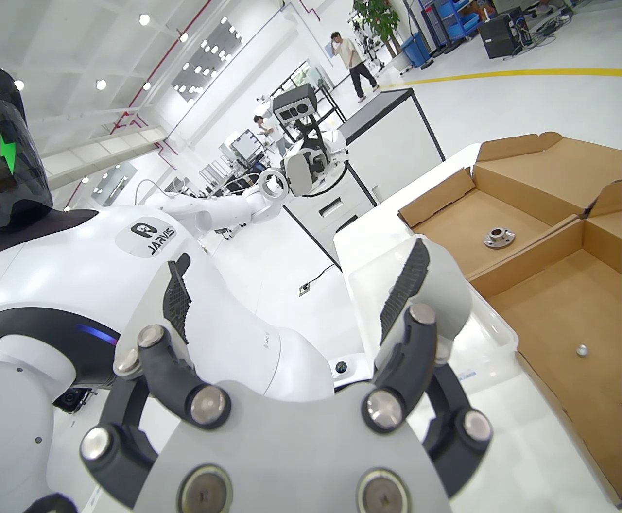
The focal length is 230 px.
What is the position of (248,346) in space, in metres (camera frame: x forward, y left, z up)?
(0.434, 0.094, -0.179)

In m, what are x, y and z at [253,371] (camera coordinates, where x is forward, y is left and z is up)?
(0.421, 0.082, -0.219)

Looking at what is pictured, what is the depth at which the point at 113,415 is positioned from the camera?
0.061 metres

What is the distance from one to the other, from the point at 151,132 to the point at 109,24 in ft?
8.418

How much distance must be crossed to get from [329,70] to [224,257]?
4.598 m

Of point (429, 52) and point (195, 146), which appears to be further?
point (195, 146)

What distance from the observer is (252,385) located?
1.346ft

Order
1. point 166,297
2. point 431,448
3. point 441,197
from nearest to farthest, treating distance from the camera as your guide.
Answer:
point 431,448
point 166,297
point 441,197

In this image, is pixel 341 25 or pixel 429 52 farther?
pixel 341 25

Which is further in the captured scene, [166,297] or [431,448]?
[166,297]

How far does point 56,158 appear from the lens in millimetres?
4032

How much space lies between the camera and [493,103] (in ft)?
6.877

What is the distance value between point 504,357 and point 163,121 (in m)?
7.320

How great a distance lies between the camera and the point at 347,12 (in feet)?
13.930

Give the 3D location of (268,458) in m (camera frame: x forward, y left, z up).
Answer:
(0.048, 0.006, -0.045)

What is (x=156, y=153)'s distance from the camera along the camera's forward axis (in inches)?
226.07

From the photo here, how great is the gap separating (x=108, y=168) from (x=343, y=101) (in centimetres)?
512.6

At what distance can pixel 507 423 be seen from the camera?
0.956ft

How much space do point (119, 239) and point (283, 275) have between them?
2553mm

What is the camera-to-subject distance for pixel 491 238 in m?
0.484

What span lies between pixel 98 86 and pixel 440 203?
6.045m

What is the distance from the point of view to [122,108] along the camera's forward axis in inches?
199.52

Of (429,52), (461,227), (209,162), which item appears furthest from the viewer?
(209,162)
